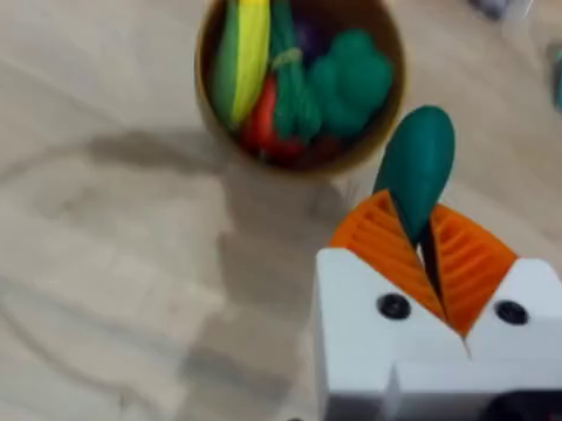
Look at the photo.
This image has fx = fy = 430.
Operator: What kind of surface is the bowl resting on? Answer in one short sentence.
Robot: It is resting on a pale, light-brown surface that looks like wood.
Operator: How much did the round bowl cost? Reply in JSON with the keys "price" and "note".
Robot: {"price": null, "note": "The photo doesn't show what the bowl cost, so I can't tell."}
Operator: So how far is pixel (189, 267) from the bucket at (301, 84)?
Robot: Taking depth into account, pixel (189, 267) and the bucket at (301, 84) are 6.8 inches apart.
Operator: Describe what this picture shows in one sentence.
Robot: A white gripper with orange finger pads holds a dark green object near a round bowl filled with colourful items that look like toy vegetables.
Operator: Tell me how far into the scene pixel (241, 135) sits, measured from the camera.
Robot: In camera coordinates, pixel (241, 135) has a depth of 12.7 inches.
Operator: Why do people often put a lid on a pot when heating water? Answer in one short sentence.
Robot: A lid traps heat, so the water boils sooner.
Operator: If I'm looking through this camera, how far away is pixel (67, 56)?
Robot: From the lens, pixel (67, 56) is about 13.4 inches away.
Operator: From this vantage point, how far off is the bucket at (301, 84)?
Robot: As far as I can tell, the bucket at (301, 84) is 11.6 inches from the camera.
